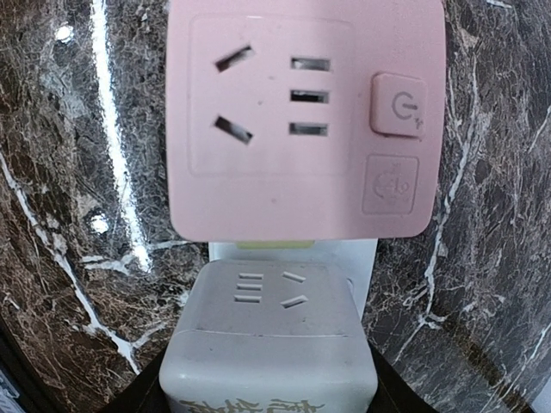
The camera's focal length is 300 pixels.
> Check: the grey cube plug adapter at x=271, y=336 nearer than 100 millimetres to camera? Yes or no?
yes
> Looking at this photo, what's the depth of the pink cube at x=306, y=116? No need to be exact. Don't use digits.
fifty-three millimetres
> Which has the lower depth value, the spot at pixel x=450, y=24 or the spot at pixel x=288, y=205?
the spot at pixel x=288, y=205
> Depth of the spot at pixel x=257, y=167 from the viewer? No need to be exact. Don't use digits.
fifty-five millimetres
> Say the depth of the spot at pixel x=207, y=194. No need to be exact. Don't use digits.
fifty-five millimetres
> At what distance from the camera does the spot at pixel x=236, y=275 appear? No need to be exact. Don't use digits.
ninety-six millimetres
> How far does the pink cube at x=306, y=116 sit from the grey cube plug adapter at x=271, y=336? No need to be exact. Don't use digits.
fifty-three millimetres
